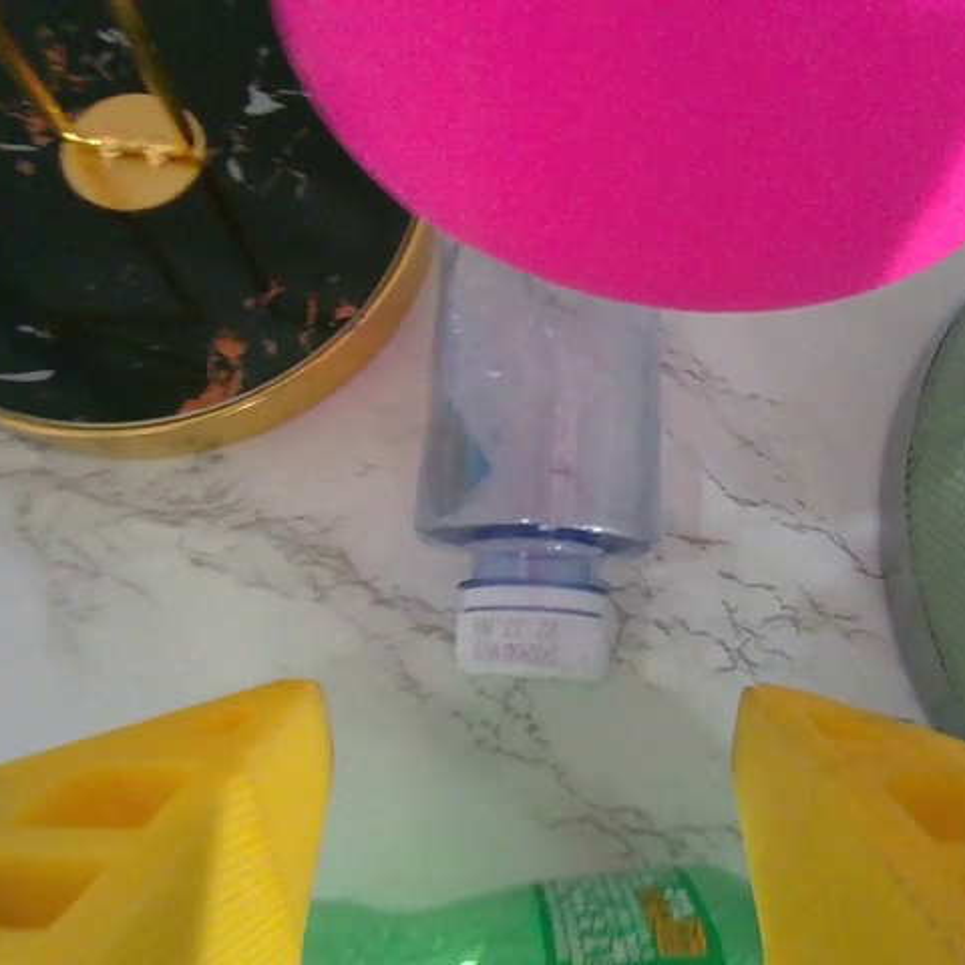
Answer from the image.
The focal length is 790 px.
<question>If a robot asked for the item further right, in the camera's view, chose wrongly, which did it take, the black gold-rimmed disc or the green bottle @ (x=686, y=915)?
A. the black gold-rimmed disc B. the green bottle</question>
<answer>A</answer>
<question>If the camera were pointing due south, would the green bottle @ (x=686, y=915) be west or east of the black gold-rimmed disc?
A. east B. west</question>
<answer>B</answer>
